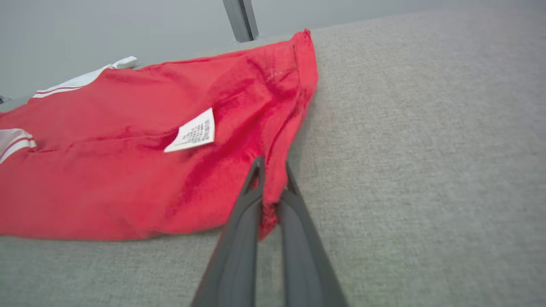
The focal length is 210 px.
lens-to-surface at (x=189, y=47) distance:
22.2 inches.
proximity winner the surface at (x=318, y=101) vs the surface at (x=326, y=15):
The surface at (x=318, y=101).
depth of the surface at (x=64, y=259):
4.8 inches.
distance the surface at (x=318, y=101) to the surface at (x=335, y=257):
4.4 inches.
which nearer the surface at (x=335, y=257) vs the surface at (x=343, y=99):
The surface at (x=335, y=257).
